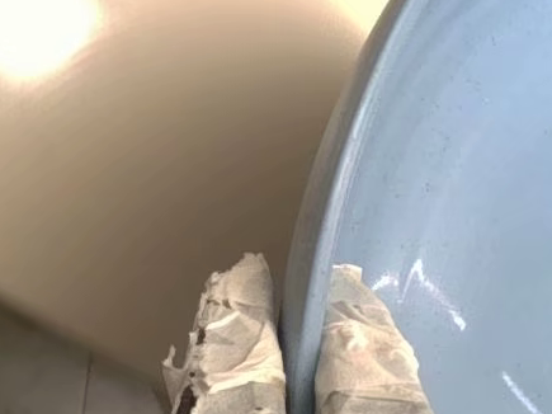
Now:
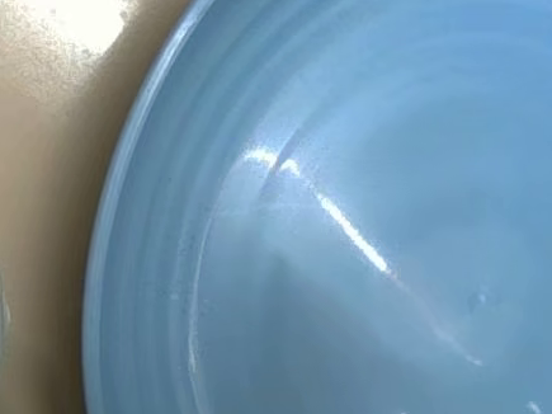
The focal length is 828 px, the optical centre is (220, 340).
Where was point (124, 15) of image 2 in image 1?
out of view
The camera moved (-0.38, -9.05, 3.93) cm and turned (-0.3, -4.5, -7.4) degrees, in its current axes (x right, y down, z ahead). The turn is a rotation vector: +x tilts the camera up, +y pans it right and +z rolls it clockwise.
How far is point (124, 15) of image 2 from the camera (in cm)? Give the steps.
Same point in image 1: out of view, so can't triangulate
Depth by eye ≈ 15.6 cm
